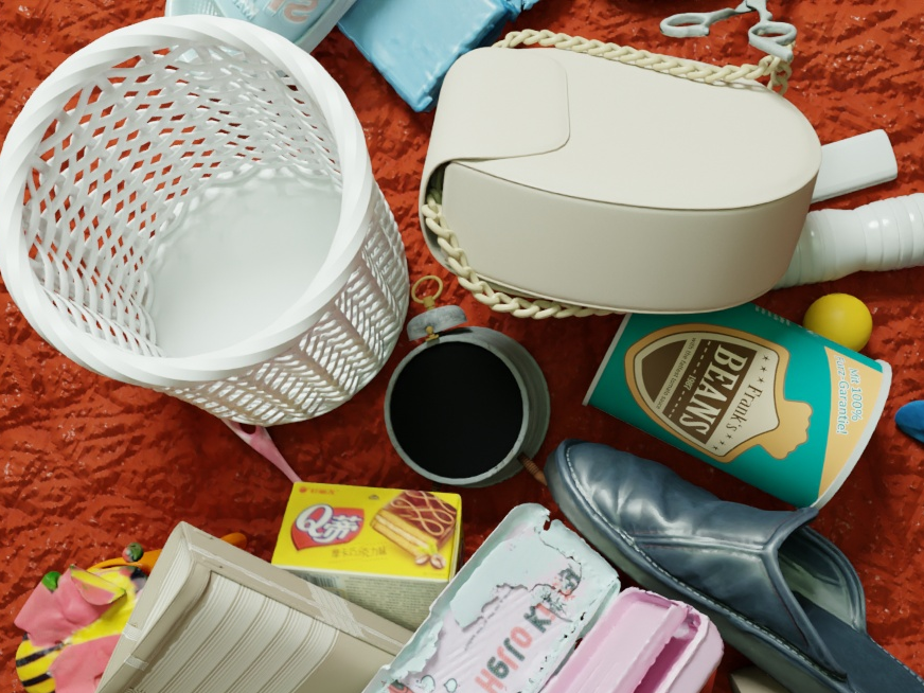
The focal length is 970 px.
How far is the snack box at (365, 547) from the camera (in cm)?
58.9
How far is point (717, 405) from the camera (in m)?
0.523
